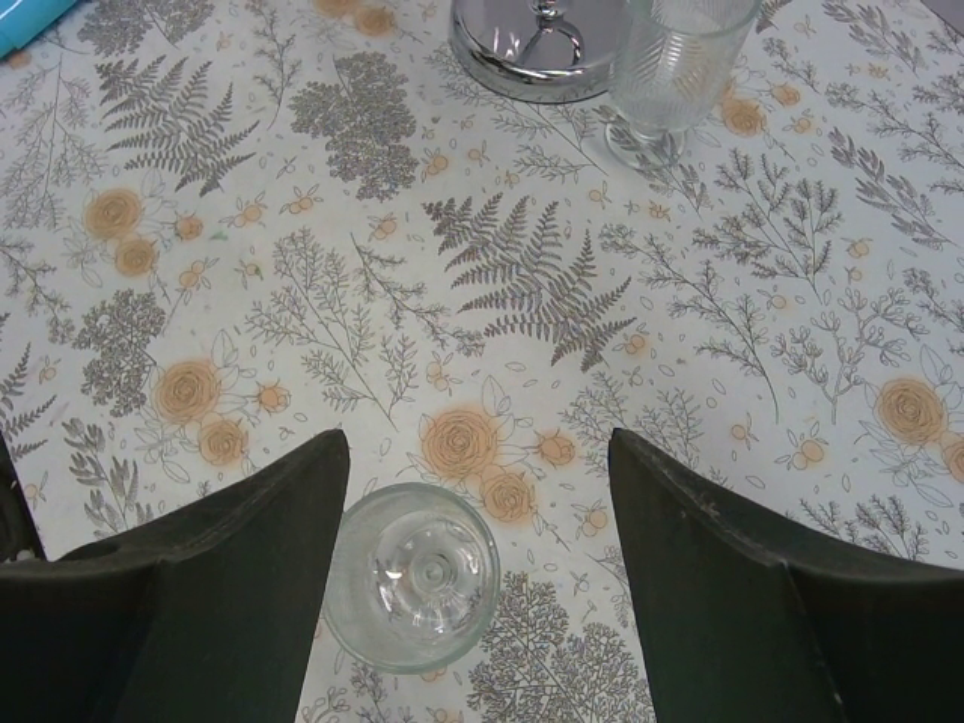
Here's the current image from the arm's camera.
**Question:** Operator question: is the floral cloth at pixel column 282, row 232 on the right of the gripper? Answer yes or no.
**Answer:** no

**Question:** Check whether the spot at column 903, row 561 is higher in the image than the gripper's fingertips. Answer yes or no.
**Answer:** no

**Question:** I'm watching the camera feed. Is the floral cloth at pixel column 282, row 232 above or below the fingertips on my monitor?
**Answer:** above

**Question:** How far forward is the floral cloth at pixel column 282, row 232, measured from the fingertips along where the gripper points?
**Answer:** ~24.0 cm

